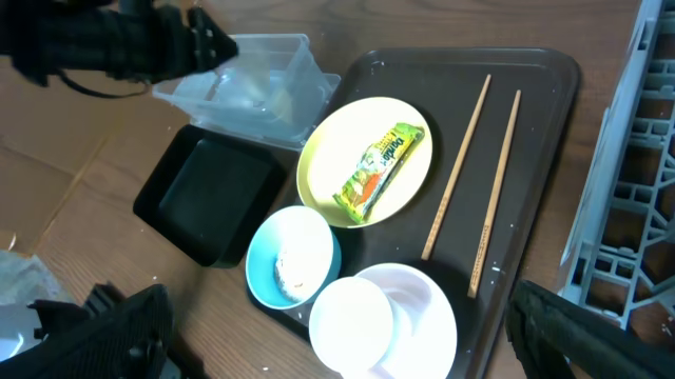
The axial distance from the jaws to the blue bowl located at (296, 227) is 0.298 m.
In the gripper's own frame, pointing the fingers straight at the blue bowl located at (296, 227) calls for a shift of 0.049 m left and 0.152 m down.
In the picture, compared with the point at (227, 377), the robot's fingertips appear higher.
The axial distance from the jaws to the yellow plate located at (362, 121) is 0.397 m.
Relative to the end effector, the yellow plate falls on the right.
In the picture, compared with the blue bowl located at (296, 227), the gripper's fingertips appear lower.
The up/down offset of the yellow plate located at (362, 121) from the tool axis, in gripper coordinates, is 0.041 m down.
